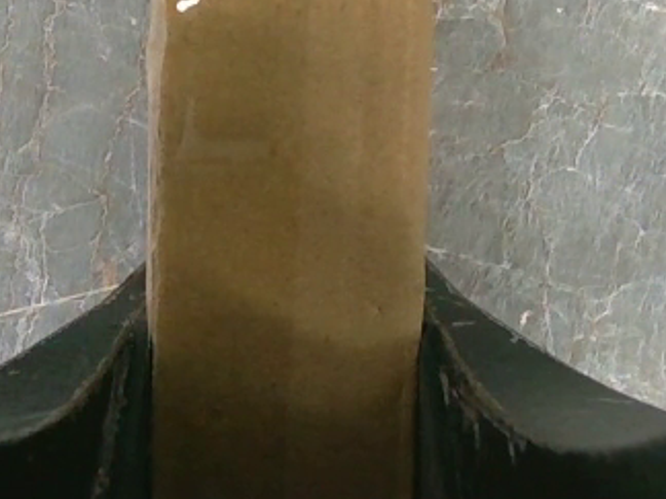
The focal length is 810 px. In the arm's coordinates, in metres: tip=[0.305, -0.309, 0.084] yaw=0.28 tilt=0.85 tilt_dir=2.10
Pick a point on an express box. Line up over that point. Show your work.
Express box: pixel (288, 70)
Where the gripper would land: (366, 210)
Gap right in the image ≈ 0.016 m, ignoring height (the point only appears left of the landing spot because of the viewpoint)
Gap up in the image ≈ 0.031 m
Image right, in the arm's axes = (cos(yaw), sin(yaw)) = (cos(0.28), sin(0.28)) = (0.961, 0.276)
Image up, in the arm's axes = (-sin(yaw), cos(yaw)) = (-0.276, 0.961)
Move = gap right × image right + gap up × image up = 0.016 × (0.961, 0.276) + 0.031 × (-0.276, 0.961) = (0.007, 0.034) m
New position = tip + move = (0.305, -0.309) + (0.007, 0.034) = (0.312, -0.275) m
Distance to move = √(0.007² + 0.034²) = 0.035 m
Lined up before moving (within 0.02 m)? 0.035 ≥ 0.02, so no
